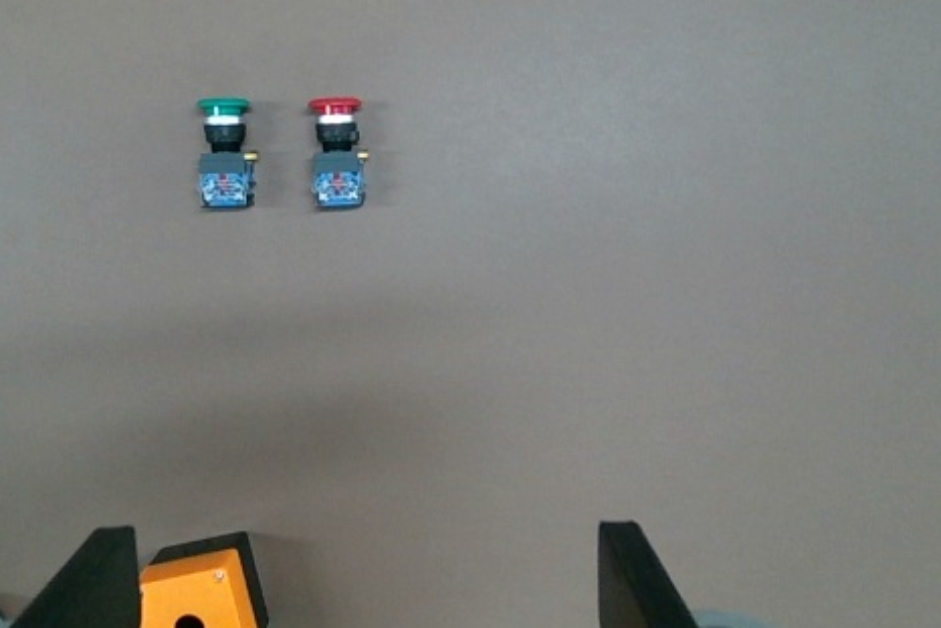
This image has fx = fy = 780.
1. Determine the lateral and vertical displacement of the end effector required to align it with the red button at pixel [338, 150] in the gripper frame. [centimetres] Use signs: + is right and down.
(-4.4, -8.7)
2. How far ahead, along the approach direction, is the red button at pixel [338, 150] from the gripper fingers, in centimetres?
41.0
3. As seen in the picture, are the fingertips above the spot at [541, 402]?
no
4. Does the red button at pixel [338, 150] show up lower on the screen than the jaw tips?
no
